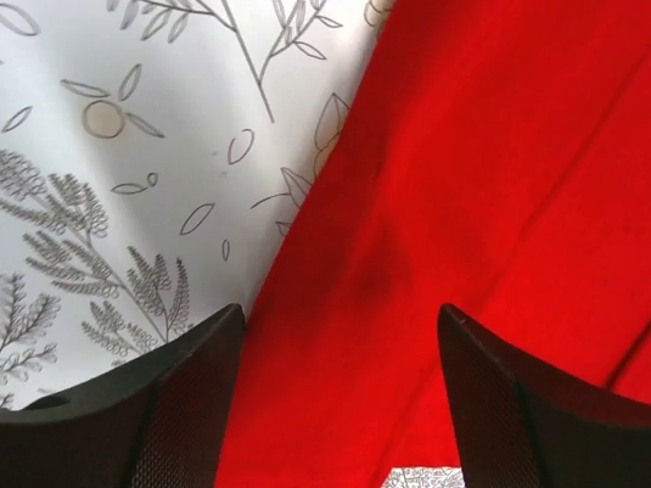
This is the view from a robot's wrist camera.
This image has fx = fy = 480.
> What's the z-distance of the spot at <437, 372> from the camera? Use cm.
19
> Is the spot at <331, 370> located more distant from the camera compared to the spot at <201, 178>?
Yes
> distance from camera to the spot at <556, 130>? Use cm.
15
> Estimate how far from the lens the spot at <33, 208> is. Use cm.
12
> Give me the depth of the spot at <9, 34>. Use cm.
10
